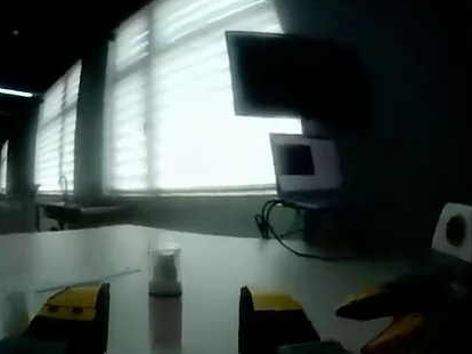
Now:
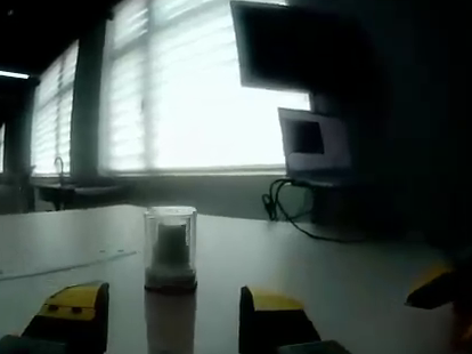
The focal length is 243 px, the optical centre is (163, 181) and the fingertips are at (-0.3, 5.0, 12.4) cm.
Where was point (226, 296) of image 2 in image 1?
[214, 305]
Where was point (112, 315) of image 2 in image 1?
[113, 318]
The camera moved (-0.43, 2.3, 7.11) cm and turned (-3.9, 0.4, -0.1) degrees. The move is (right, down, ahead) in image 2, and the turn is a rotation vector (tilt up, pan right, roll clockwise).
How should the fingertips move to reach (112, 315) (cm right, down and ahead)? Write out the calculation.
In image 1: (113, 318)
Lens distortion: too large to triangulate
Depth by eye ≈ 21.8 cm
Right of the camera ≈ -5.2 cm
Down from the camera ≈ 13.7 cm
From the fingertips = (right, down, depth) - fingertips = (-5.2, 13.7, 21.8) - (-0.3, 5.0, 12.4) = (-4.9, 8.7, 9.4) cm
Is that point where the fingertips would close? no
